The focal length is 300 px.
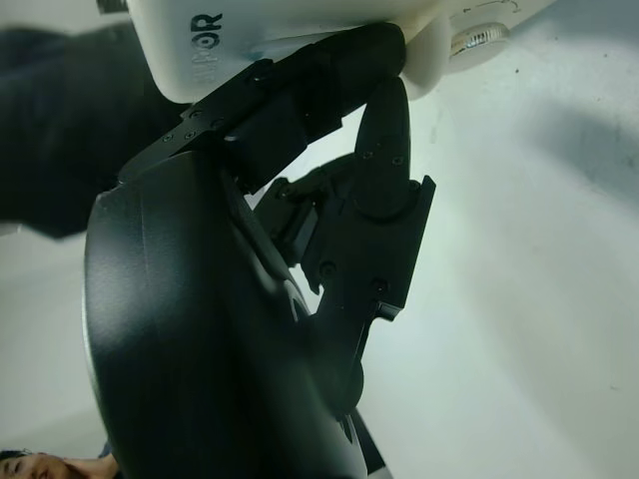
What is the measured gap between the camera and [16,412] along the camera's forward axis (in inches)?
57.25

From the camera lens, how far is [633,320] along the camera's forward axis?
12.7cm

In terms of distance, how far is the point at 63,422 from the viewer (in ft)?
4.784

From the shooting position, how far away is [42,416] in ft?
4.798

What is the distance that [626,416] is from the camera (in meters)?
0.141

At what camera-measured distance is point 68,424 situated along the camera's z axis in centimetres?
145.4

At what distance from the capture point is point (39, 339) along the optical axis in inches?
66.11

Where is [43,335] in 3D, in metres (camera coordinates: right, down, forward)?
(-1.562, 0.606, 1.697)

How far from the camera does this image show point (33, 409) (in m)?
1.476

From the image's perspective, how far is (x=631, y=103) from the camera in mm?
104
